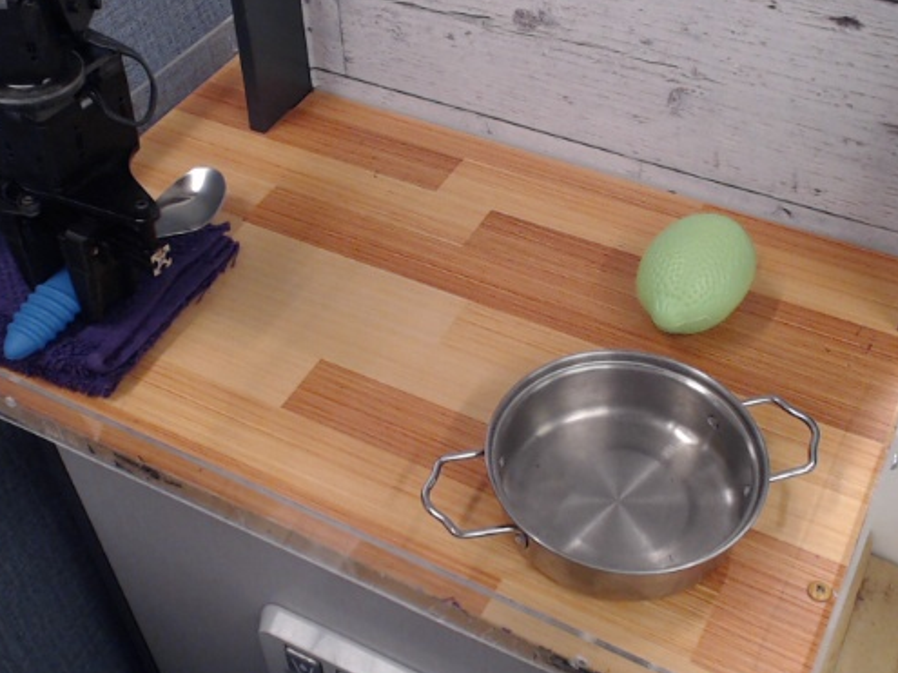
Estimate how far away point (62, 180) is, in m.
0.420
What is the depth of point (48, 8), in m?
0.385
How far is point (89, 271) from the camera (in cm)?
43.7
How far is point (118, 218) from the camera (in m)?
0.418
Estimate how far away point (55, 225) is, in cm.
44.9
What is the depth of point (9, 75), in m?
0.393
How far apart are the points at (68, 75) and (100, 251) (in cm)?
6.8
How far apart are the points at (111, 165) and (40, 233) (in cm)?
5.5
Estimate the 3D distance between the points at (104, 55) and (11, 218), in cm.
8.1
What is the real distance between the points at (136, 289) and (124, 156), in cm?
6.0
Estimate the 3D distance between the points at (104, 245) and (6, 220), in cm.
5.0
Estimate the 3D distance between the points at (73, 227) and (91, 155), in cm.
3.3
